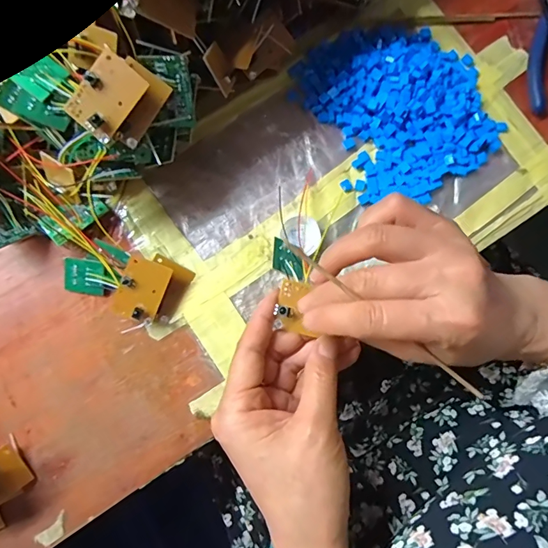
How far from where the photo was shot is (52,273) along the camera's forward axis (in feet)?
1.04

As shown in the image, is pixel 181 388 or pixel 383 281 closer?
pixel 383 281

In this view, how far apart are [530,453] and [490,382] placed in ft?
0.40

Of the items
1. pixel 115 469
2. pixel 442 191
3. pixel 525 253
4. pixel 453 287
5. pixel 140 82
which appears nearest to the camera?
pixel 453 287

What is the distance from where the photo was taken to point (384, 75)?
318 mm

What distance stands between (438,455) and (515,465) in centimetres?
7.3

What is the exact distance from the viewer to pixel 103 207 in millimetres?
312

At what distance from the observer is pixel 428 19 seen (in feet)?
1.15

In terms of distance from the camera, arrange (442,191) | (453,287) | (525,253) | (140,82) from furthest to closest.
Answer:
1. (525,253)
2. (442,191)
3. (140,82)
4. (453,287)

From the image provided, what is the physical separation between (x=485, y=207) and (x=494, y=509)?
0.21 m

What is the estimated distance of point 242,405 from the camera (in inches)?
8.79

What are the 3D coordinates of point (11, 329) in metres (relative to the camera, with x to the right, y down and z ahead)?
(-0.191, 0.040, 0.308)

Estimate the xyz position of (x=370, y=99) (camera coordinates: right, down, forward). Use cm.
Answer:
(7.3, -13.2, 32.0)

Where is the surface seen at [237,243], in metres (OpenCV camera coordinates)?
(-0.028, -0.023, 0.317)

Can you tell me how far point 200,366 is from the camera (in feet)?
1.00

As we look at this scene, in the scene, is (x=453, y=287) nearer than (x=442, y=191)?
Yes

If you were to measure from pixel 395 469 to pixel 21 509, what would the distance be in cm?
25.8

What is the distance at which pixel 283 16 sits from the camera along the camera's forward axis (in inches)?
12.27

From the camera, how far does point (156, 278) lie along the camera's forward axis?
11.67 inches

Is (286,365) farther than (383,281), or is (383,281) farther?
(286,365)

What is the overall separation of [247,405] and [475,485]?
0.422 feet

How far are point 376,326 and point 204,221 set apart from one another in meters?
0.17

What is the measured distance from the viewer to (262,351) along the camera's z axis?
24.5 cm
